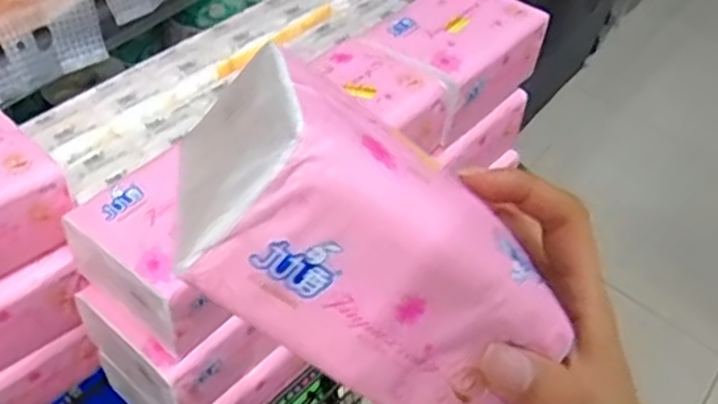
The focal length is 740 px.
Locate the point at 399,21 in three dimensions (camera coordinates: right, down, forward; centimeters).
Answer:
(2.8, -12.9, 53.5)

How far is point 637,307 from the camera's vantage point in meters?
1.811

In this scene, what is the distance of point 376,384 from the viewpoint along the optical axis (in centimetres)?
22.6

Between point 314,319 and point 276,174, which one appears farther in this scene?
point 314,319

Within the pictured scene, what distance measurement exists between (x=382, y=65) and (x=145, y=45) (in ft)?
1.854

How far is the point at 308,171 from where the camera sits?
0.623 feet

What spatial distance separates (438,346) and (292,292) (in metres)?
0.050

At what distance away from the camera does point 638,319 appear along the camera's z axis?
1.813 meters

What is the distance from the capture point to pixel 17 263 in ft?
1.348

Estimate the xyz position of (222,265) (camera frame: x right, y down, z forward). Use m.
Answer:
(-0.037, 0.017, 0.196)

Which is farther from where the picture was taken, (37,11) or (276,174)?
(37,11)

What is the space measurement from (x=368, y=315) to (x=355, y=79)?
0.283 m

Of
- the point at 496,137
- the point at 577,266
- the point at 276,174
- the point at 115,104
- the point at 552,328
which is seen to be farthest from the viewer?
the point at 496,137

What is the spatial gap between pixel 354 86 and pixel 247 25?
0.142m

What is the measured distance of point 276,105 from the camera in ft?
0.684

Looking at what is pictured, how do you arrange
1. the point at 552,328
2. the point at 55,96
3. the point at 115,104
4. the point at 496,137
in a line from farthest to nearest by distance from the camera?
the point at 55,96
the point at 496,137
the point at 115,104
the point at 552,328

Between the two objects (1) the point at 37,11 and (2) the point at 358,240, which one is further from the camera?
(1) the point at 37,11

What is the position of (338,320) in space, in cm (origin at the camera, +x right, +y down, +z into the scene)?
(-0.6, 3.4, 21.2)

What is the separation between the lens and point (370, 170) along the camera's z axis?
20.5cm

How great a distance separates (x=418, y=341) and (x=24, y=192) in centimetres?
27.6

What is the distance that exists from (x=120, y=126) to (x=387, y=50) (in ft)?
0.614

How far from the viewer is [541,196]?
27.5 centimetres

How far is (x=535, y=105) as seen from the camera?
8.080 feet
